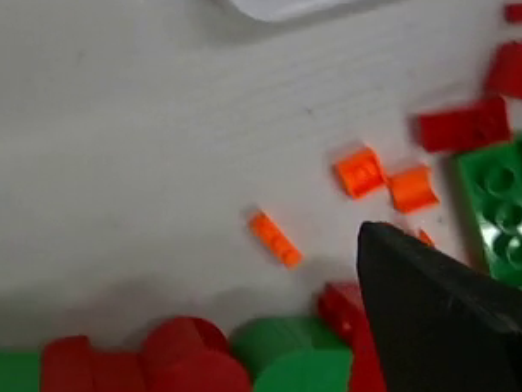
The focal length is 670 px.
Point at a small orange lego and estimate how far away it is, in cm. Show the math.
Position in the image: (264, 226)
Edge pixels: (252, 217), (297, 262)
Span in the image = sqrt((297 - 252)^2 + (262 - 217)^2) = 64 px
Actual span ≈ 2.5 cm
Distance = focal length * actual span / span in the image = 670 * 2.5 / 64 = 26.2 cm
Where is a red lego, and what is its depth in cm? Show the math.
Position in the image: (480, 124)
Edge pixels: (417, 139), (507, 116)
Span in the image = sqrt((507 - 417)^2 + (139 - 116)^2) = 93 px
Actual span ≈ 3.5 cm
Distance = focal length * actual span / span in the image = 670 * 3.5 / 93 = 25.2 cm
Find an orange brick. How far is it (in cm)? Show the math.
Position in the image: (358, 172)
Edge pixels: (340, 184), (378, 164)
Span in the image = sqrt((378 - 340)^2 + (184 - 164)^2) = 43 px
Actual span ≈ 1.8 cm
Distance = focal length * actual span / span in the image = 670 * 1.8 / 43 = 28.0 cm
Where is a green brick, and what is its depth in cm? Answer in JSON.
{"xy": [504, 192], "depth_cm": 27.0}
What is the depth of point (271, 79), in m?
0.266
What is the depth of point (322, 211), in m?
0.277
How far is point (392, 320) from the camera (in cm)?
12.5
